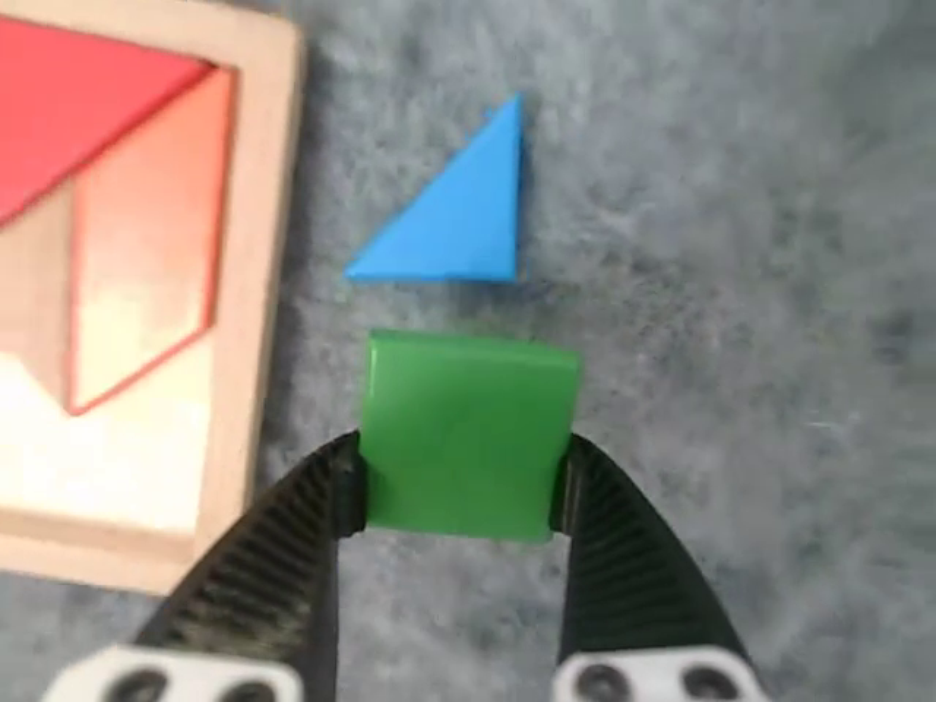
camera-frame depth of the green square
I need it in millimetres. 115
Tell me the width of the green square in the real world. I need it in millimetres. 36
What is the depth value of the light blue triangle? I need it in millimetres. 128
